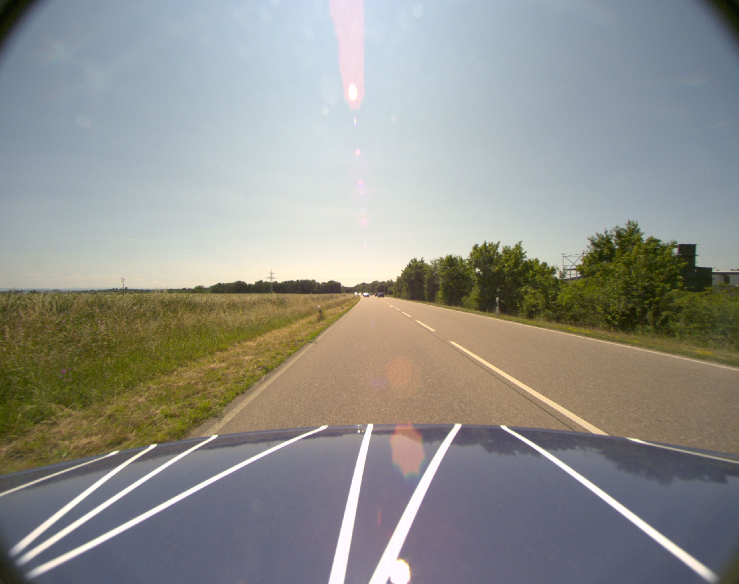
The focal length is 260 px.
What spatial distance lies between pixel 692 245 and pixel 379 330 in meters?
23.1

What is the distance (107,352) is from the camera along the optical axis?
5.44 metres

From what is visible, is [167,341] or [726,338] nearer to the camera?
[167,341]

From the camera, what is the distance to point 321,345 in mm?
8544

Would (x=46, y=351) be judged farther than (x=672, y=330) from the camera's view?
No

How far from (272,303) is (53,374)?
505 inches

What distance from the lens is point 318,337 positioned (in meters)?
9.75

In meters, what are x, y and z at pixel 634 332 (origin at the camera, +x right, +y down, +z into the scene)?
(9.21, 1.33, 9.06)

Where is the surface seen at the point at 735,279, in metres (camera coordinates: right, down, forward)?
(50.78, -2.22, 36.18)

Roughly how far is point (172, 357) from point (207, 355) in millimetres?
1021

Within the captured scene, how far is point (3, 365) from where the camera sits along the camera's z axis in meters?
3.92

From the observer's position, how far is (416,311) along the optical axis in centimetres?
2048

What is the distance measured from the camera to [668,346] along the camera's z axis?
766 centimetres

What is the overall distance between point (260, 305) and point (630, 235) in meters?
23.4

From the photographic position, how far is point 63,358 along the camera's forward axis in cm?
503

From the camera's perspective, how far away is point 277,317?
44.5ft

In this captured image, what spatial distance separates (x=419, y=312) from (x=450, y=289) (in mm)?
10430

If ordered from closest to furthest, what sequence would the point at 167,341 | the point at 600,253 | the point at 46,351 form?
the point at 46,351 < the point at 167,341 < the point at 600,253

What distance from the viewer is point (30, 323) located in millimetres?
5945

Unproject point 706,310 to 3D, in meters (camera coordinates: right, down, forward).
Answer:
(9.56, 0.44, 7.40)

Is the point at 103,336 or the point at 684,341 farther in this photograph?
the point at 684,341

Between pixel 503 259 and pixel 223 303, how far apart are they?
1859cm

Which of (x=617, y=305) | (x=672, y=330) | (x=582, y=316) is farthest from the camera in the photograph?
(x=582, y=316)
